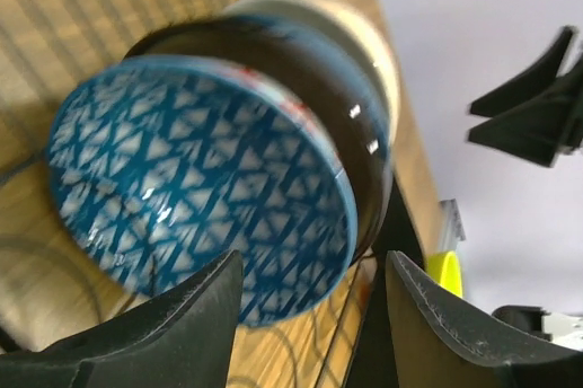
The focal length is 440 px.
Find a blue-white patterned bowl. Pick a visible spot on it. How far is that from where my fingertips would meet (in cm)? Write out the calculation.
Where the fingertips would meet: pixel (313, 260), depth ≈ 14.9 cm
Blue-white patterned bowl: pixel (185, 159), depth ≈ 16.1 cm
Ahead = object depth − fingertip depth = 16.1 − 14.9 = 1.2 cm
Right of the fingertips ≈ -4.7 cm
Down from the fingertips ≈ -3.5 cm
Straight-line distance = √(ahead² + right² + down²) = √(1.2² + (-4.7)² + (-3.5)²) = 6.0 cm
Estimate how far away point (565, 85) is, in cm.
36.7
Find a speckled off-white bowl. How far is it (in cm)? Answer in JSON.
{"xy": [323, 12], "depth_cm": 19.7}
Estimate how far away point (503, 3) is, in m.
0.630
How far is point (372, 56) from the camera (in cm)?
20.1
